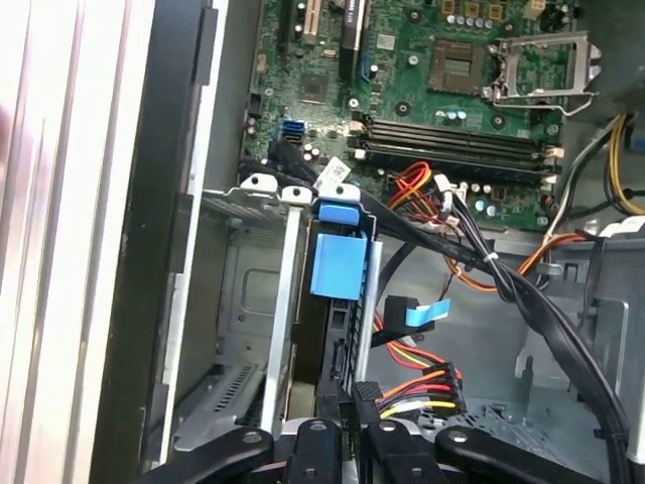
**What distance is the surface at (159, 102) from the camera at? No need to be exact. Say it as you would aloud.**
fifteen centimetres

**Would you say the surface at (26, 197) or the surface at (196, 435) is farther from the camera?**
the surface at (26, 197)

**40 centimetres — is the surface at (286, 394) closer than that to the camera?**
yes

